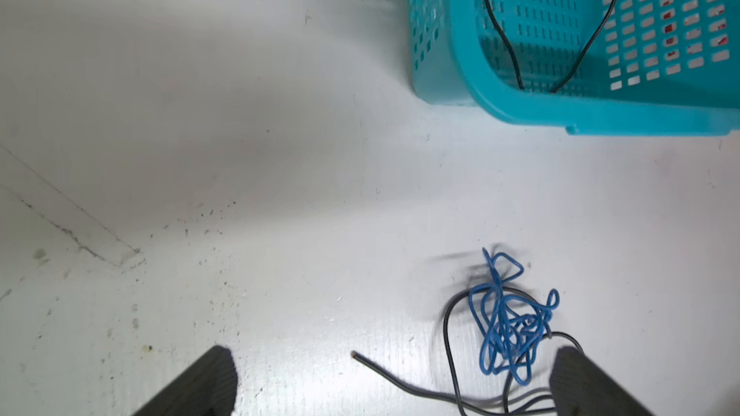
To keep a napkin apart from the blue knot seen at 513,331, which side of the photo, right or left, should it be placed on?
Left
Which way should I slide the picture under the crop box to centre the teal basket seen at 672,74, right or left?
Left
